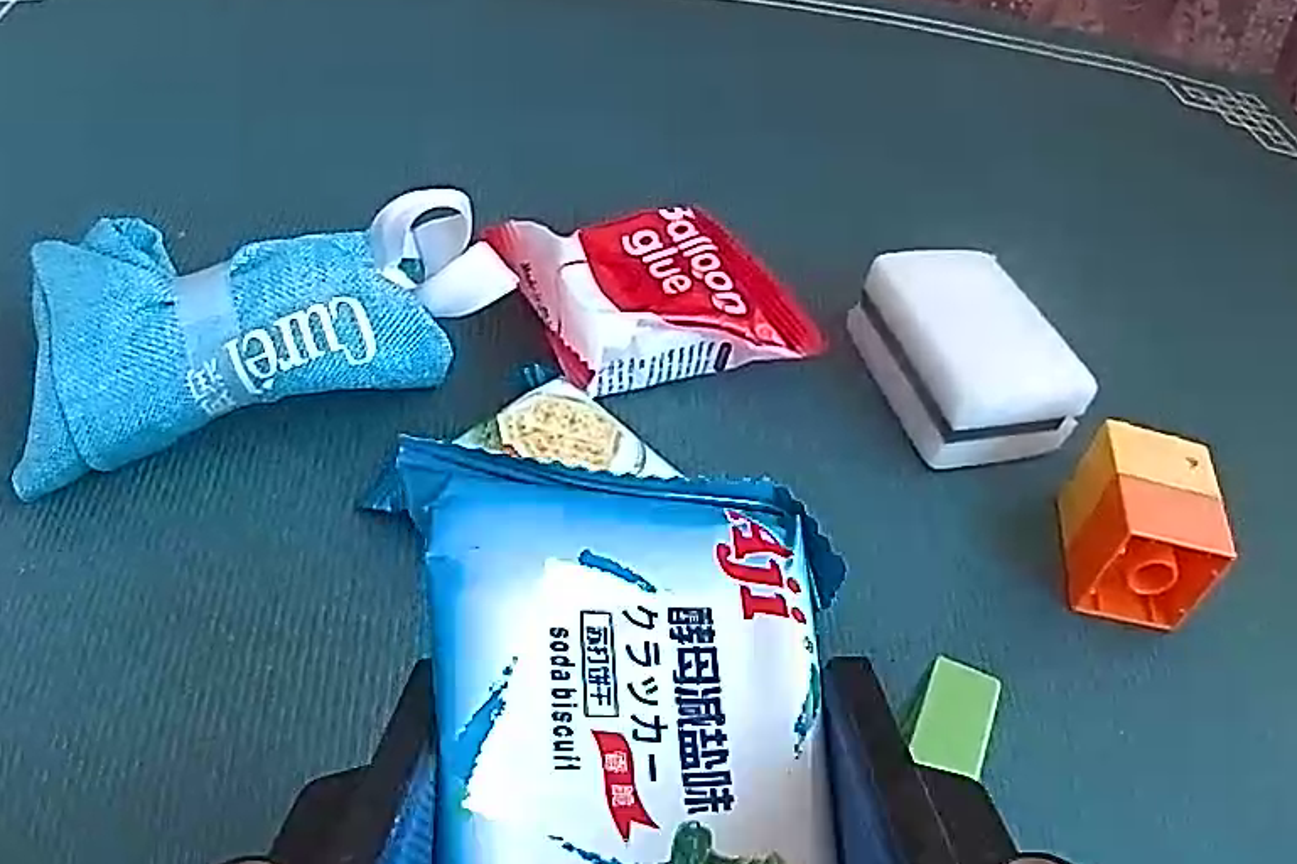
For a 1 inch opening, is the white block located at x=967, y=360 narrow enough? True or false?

false

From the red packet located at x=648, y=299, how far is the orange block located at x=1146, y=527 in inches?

5.2 inches

